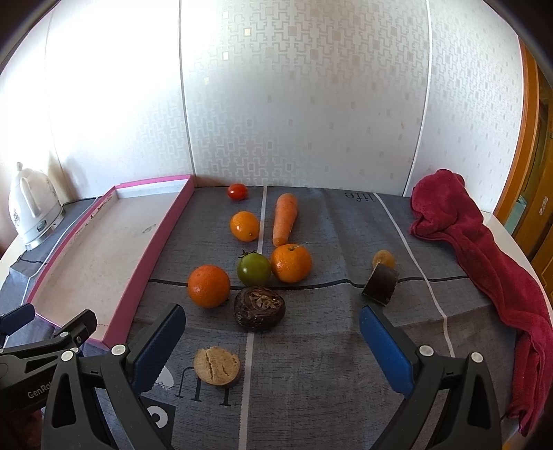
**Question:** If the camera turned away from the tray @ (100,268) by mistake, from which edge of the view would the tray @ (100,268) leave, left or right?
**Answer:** left

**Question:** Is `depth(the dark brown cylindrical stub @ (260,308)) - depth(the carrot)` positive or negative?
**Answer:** negative

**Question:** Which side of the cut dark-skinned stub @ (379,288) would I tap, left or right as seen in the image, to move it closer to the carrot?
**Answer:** right

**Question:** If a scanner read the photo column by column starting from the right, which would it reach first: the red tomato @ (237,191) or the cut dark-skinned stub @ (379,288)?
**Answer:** the cut dark-skinned stub

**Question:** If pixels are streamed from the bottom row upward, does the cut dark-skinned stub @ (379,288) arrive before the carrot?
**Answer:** yes

